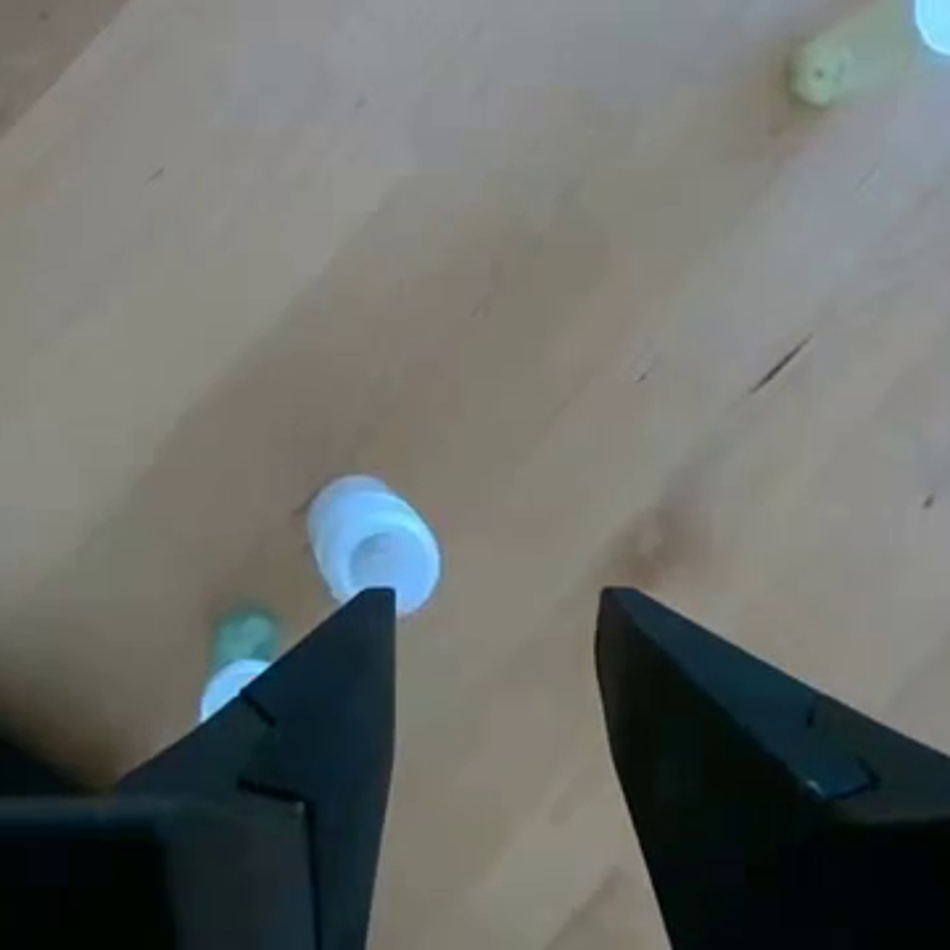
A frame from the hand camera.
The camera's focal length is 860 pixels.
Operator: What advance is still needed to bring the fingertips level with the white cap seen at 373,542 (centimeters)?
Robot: The approach depth from the fingertips to the white cap seen at 373,542 is about 11.9 cm.
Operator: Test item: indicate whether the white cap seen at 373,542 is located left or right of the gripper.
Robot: From the hand's current position, the white cap seen at 373,542 is to the left.
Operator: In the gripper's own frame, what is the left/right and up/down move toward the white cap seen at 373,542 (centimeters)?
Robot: In the gripper's own frame, pointing the fingers straight at the white cap seen at 373,542 calls for a shift of 2.2 cm to the left and 4.0 cm down.
